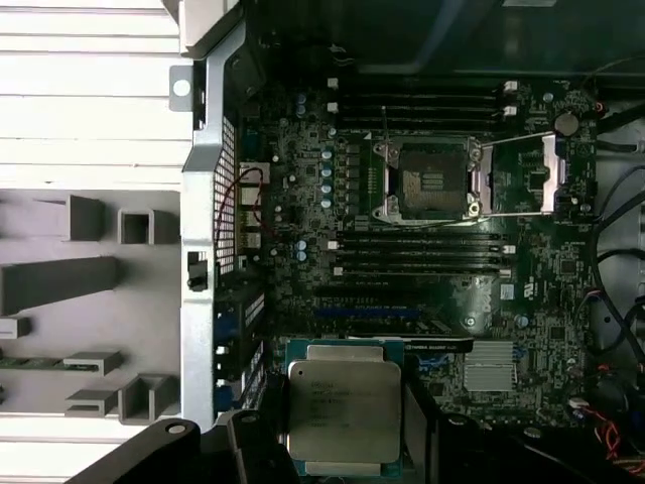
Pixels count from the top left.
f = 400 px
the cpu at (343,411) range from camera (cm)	15.1
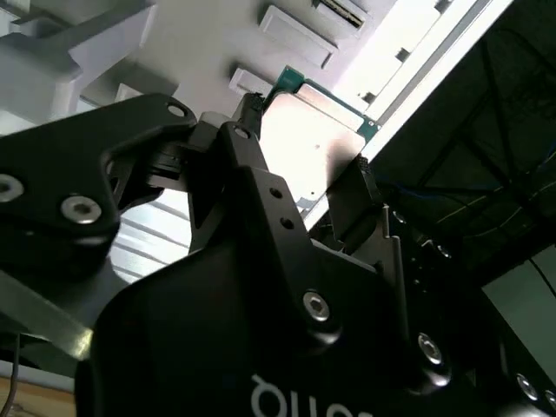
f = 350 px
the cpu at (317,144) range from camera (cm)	14.6
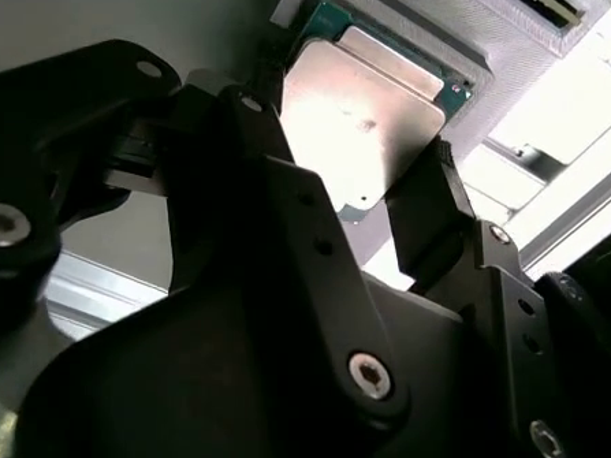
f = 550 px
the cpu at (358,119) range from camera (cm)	14.4
